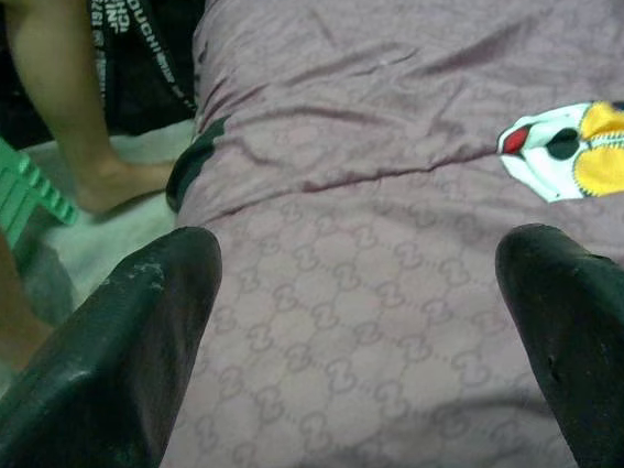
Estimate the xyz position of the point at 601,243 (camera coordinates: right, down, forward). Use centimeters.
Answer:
(13.9, 0.5, 21.0)

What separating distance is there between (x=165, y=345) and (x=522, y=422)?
156 mm

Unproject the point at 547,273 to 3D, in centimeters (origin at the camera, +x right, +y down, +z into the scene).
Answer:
(4.1, 0.7, 7.8)

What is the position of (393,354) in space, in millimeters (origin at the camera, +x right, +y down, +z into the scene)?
(35, 52, 194)

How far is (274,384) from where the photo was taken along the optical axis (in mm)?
202

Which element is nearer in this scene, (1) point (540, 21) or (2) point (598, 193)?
(2) point (598, 193)

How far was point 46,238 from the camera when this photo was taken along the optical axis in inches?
35.61

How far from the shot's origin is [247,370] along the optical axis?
0.211 meters

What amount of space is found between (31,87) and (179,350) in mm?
754

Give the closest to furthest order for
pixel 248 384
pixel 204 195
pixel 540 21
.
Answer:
pixel 248 384, pixel 204 195, pixel 540 21

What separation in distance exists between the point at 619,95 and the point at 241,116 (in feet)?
0.903

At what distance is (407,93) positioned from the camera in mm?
335

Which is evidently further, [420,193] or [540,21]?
[540,21]

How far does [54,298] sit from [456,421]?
2.676ft

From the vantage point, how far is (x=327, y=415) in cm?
18.5

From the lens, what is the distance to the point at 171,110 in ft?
3.486

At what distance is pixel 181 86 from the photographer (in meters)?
1.034

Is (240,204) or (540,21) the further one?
(540,21)

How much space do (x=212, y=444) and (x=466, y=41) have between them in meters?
0.351

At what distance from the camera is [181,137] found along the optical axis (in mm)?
1053

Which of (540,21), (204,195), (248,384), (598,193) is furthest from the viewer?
(540,21)

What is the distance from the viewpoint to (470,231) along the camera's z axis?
0.761 feet

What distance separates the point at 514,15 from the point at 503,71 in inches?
3.55
